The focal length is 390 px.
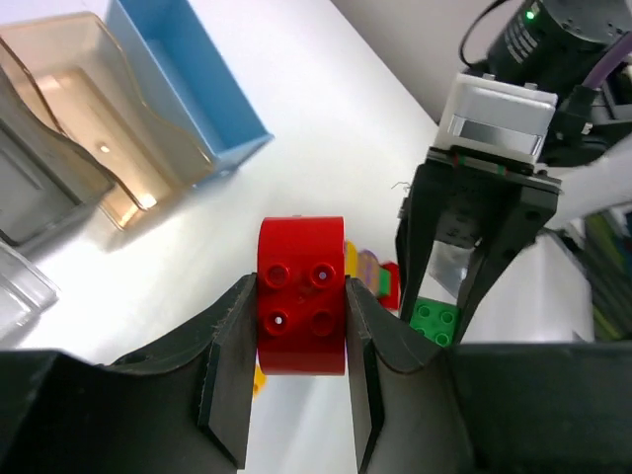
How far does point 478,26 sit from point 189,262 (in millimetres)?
646

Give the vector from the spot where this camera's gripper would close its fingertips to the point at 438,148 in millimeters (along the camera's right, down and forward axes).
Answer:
(80, -73, 89)

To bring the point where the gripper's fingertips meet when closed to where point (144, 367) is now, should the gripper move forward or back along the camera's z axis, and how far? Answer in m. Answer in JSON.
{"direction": "back", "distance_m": 0.085}

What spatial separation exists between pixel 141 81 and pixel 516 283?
75.2 centimetres

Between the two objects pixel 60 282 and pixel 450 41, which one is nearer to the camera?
pixel 60 282

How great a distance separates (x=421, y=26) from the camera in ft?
2.320

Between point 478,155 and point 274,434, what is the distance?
1.021ft

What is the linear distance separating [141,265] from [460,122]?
287 mm

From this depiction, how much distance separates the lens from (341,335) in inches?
5.33

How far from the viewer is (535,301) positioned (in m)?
0.812

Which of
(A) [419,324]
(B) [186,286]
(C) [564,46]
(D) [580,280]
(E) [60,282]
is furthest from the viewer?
(D) [580,280]

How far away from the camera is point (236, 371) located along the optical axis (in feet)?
0.331

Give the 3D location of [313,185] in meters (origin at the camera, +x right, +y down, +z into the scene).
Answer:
(-0.008, -0.068, 0.508)

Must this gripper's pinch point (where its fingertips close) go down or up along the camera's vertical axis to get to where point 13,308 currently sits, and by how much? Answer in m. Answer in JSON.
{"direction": "down", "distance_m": 0.033}

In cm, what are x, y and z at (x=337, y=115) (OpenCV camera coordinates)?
(2.6, -18.6, 58.7)

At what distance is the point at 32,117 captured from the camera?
0.947 ft

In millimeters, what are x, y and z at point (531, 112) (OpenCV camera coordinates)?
(95, -56, 172)

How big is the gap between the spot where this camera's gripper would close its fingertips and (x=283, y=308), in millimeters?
16

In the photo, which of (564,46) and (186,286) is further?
(186,286)

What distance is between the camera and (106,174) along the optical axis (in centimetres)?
28.7

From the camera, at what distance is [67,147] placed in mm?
293

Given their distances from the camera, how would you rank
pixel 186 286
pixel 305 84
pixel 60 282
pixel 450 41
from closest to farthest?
pixel 60 282, pixel 186 286, pixel 305 84, pixel 450 41

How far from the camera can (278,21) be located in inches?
22.36

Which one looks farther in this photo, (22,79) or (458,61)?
(458,61)

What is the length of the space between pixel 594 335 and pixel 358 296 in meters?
1.125

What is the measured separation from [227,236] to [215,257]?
0.028 metres

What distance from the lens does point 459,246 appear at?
30.1cm
